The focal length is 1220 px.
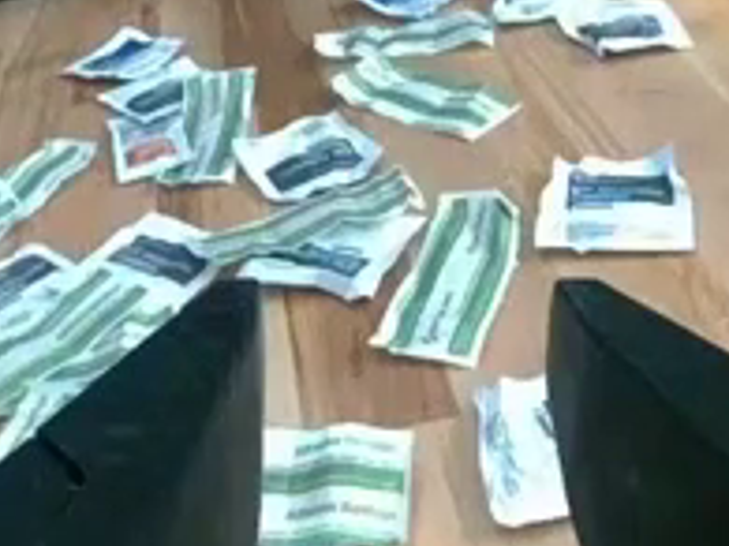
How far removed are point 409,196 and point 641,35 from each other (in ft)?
0.483

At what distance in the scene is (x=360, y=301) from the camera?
0.392 m

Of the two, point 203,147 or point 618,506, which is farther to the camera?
point 203,147

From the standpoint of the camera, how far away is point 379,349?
370 mm

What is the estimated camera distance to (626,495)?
9.0 cm

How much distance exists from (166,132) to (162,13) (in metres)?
0.148

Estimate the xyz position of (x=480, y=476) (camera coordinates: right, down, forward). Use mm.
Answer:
(29, 51, 320)

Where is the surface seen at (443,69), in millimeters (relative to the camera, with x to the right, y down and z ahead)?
(34, -89, 523)

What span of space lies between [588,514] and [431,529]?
21.5 cm

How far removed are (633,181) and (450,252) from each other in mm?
70

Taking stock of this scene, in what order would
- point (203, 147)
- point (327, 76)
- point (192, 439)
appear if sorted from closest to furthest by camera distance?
point (192, 439) < point (203, 147) < point (327, 76)

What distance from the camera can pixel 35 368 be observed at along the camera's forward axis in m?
0.386

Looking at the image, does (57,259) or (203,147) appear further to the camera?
(203,147)

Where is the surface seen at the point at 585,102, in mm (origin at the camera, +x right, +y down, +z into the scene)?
(86, -68, 479)

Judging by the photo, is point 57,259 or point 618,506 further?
point 57,259

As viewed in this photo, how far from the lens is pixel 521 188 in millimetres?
433

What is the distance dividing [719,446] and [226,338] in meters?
0.036

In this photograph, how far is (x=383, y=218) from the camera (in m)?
0.429

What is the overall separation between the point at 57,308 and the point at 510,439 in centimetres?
16.9

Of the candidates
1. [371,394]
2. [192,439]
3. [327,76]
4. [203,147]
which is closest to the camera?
[192,439]

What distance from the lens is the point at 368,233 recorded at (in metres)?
0.421

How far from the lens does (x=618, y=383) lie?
3.51 inches

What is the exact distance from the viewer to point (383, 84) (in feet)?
1.705
